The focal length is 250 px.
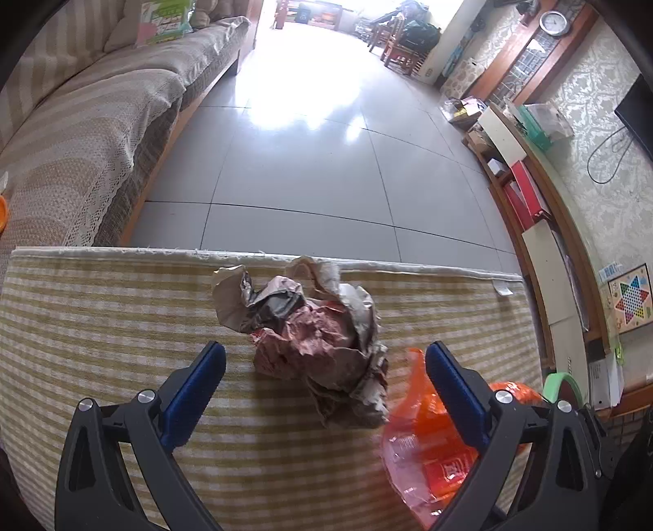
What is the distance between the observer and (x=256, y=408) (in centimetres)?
11.4

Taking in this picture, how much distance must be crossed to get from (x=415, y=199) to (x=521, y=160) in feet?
2.46

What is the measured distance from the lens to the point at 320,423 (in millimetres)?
120

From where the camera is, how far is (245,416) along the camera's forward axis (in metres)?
0.11

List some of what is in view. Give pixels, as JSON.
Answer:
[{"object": "striped cloth", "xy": [101, 311]}, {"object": "low TV cabinet", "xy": [538, 195]}, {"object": "striped sofa", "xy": [82, 114]}]

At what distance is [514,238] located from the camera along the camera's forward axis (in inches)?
40.92

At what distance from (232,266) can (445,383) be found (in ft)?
0.41

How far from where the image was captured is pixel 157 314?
0.384ft

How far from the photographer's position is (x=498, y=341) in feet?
0.60

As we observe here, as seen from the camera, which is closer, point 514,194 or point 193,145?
point 193,145

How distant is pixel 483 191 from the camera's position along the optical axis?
1176mm

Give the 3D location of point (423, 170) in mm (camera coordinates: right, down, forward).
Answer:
(455, -494, 1047)

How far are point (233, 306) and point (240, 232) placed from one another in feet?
1.98

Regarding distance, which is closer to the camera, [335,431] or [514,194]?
[335,431]

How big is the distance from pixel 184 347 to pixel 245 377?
0.04 m

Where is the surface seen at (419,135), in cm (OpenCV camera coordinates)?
(53.4, -80.3, 121.7)

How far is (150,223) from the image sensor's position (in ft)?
1.91

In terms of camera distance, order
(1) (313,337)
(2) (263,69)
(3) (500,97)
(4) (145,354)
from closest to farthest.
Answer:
(1) (313,337)
(4) (145,354)
(2) (263,69)
(3) (500,97)
